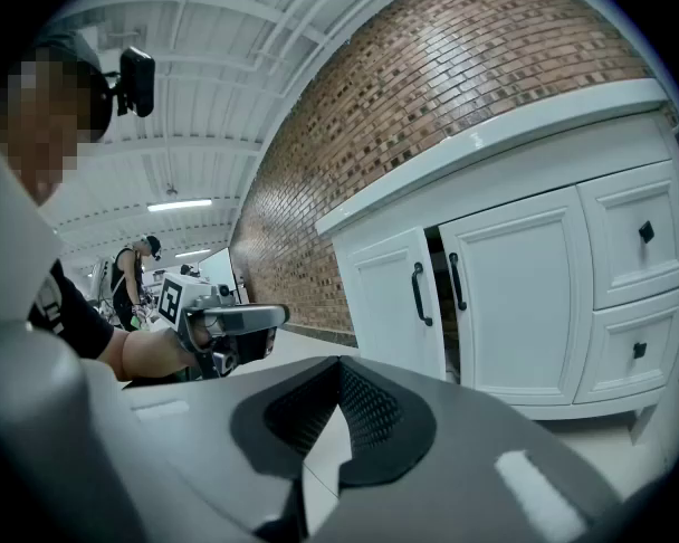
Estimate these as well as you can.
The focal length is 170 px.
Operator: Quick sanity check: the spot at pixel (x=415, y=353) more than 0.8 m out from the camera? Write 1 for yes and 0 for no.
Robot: 0
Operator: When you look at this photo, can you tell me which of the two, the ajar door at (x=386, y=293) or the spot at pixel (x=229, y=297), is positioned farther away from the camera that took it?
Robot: That would be the ajar door at (x=386, y=293).
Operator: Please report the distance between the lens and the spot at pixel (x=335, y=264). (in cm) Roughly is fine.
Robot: It's 131 cm away.
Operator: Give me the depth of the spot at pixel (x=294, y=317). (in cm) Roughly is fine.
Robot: About 210 cm.
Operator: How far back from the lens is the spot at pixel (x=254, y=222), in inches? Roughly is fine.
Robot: It's 103 in away.
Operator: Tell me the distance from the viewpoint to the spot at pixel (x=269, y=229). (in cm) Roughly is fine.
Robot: About 214 cm from the camera.
